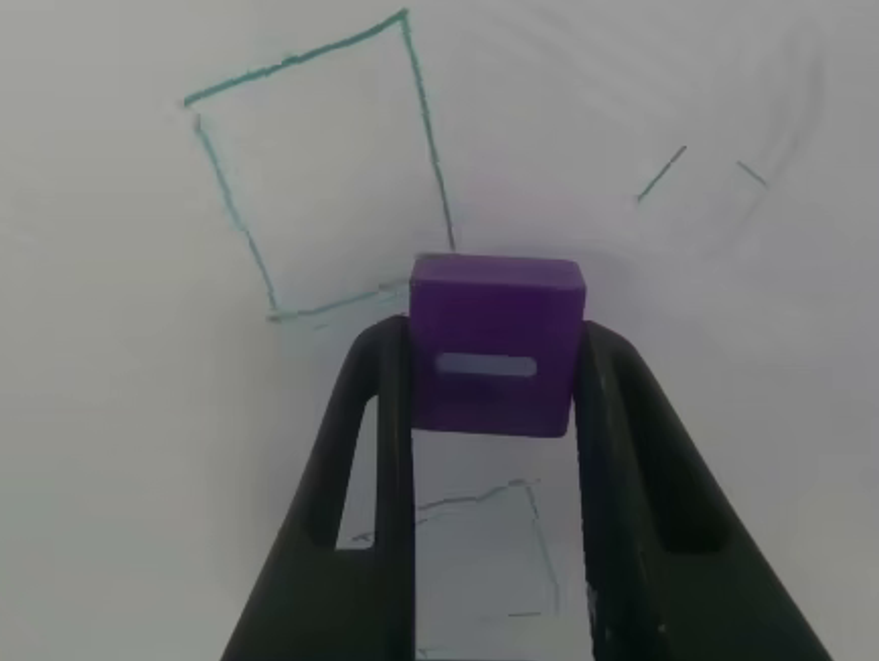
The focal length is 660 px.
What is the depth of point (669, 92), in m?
0.128
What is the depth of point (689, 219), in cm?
14.0
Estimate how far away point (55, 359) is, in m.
0.153
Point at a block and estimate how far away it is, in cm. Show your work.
Pixel: (495, 305)
Endpoints: (489, 431), (499, 257)
Size in the image = √((499 − 489)² + (431 − 257)²) = 174 px
Physical size ≈ 3.2 cm
Depth = focal length × physical size / size in the image = 660 × 3.2 / 174 = 12.1 cm
